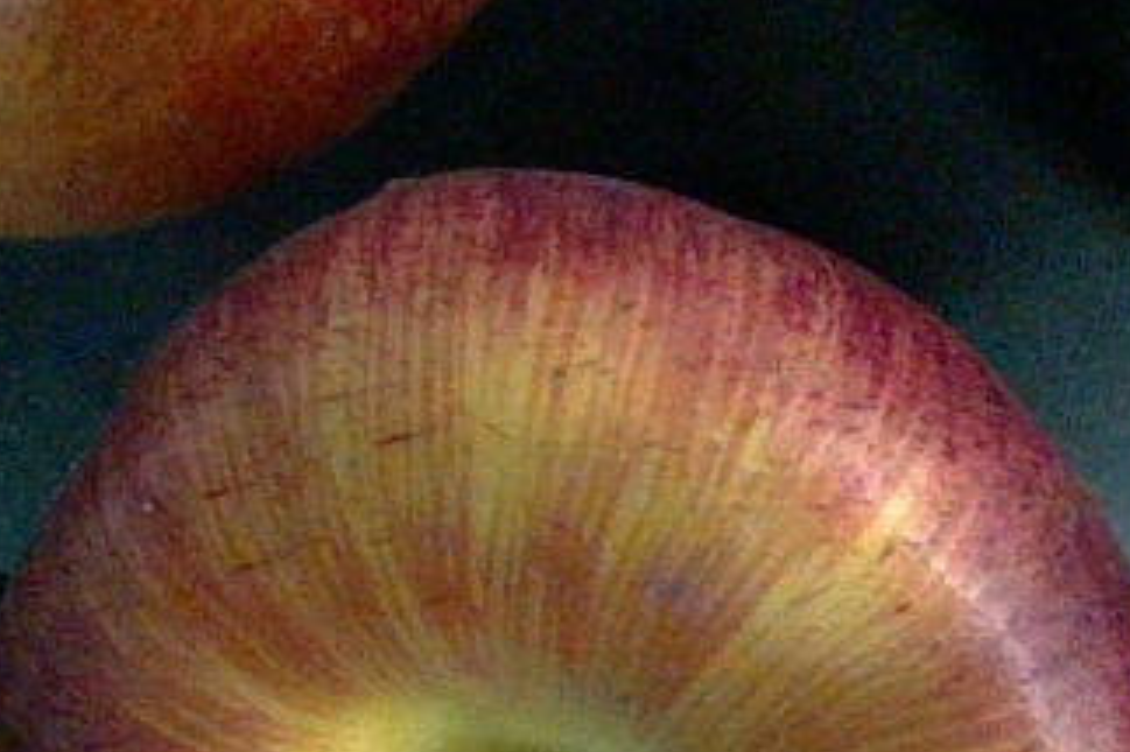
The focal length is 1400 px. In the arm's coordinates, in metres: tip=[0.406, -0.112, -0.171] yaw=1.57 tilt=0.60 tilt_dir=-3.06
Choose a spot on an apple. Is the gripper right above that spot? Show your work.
Apple: pixel (571, 620)
Spot straight below the gripper: (558, 633)
Offset right in the picture: about -0.001 m
Offset up in the picture: about 0.006 m
Picture right, in the arm's axes = (cos(yaw), sin(yaw)) = (cos(1.57), sin(1.57)) = (0.001, 1.000)
Picture up, in the arm's axes = (-sin(yaw), cos(yaw)) = (-1.000, 0.001)
Move = offset right * picture right + offset up * picture up = -0.001 * (0.001, 1.000) + 0.006 * (-1.000, 0.001) = (-0.006, -0.001) m
Goal = tip + move = (0.406, -0.112) + (-0.006, -0.001) = (0.400, -0.113) m
Distance to move = sqrt((-0.006)^2 + (-0.001)^2) = 0.006 m
Lined up (within 0.02 m)? 0.006 < 0.02, so yes
